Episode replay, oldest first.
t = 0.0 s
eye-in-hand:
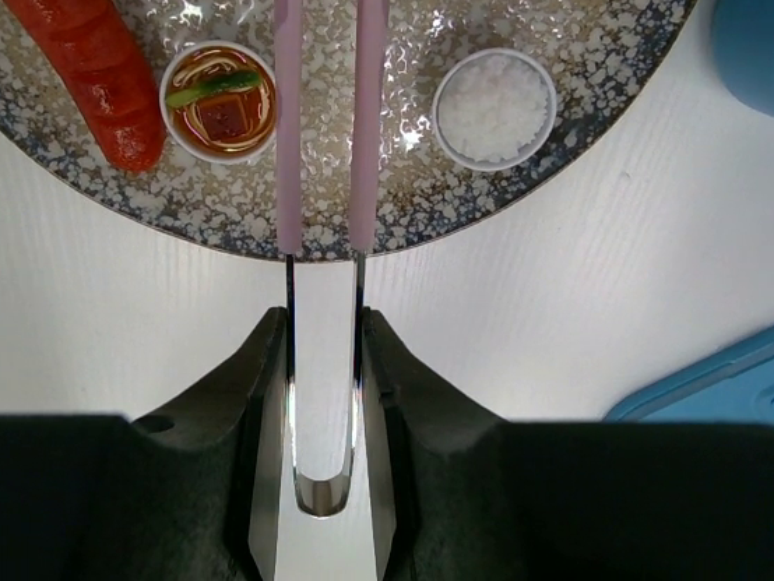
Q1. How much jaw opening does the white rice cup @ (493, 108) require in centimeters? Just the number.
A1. 4.3

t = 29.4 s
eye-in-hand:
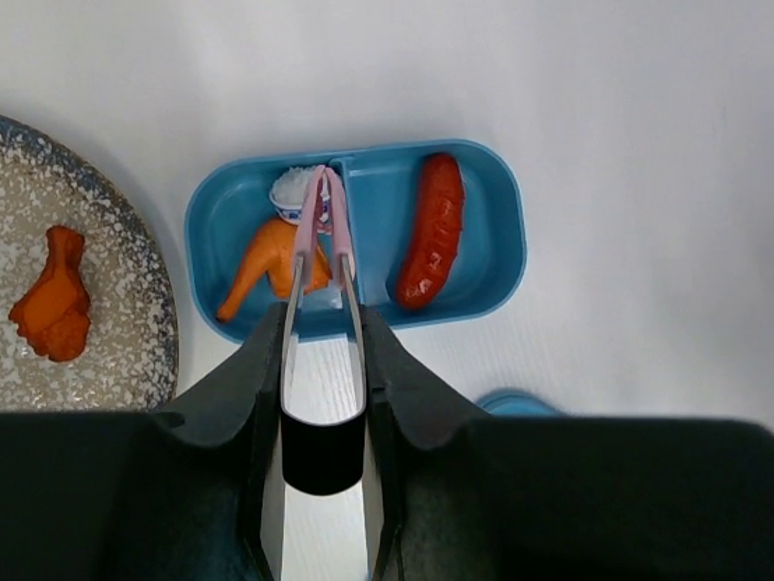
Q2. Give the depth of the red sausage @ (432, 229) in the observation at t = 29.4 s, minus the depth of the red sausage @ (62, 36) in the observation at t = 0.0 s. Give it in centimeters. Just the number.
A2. 14.7

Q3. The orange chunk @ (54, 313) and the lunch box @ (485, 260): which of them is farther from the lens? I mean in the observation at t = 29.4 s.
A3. lunch box

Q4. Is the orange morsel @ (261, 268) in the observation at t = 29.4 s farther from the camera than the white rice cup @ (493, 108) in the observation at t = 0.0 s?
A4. Yes

